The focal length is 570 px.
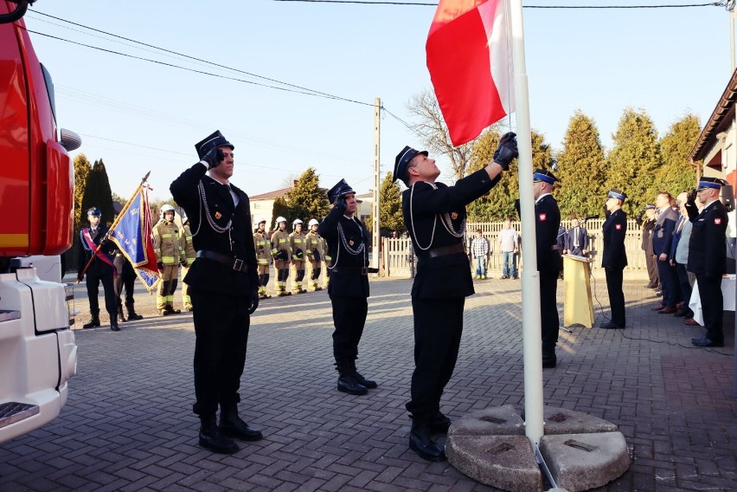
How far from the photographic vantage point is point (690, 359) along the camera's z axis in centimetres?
663

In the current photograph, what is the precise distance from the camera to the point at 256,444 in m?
4.12

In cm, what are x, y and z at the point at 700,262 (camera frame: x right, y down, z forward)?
(430, 21, 742)

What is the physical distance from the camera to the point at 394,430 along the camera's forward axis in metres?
4.34

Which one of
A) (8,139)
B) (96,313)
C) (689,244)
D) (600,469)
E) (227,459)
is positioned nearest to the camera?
(8,139)

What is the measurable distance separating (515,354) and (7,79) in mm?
6080

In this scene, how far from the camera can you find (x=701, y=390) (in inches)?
207

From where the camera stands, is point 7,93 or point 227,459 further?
point 227,459

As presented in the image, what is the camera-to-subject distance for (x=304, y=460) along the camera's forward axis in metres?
3.77

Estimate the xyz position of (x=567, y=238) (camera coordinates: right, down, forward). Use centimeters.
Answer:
(347, -13, 1000)

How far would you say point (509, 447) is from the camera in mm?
3580

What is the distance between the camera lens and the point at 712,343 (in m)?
7.29

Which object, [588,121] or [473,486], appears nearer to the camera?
[473,486]

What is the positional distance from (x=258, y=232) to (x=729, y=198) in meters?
11.3

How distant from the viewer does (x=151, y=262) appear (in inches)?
393

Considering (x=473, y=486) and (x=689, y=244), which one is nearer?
(x=473, y=486)

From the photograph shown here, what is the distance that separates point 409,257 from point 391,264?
113 centimetres

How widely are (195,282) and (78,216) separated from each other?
29.3 meters

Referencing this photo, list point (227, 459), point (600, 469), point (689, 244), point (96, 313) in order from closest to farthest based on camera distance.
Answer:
point (600, 469) < point (227, 459) < point (689, 244) < point (96, 313)

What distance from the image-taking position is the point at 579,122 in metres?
35.5

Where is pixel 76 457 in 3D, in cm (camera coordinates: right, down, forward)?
(-199, 144, 390)

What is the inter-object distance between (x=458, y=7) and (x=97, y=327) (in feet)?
29.4

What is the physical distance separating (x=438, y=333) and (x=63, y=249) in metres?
2.34
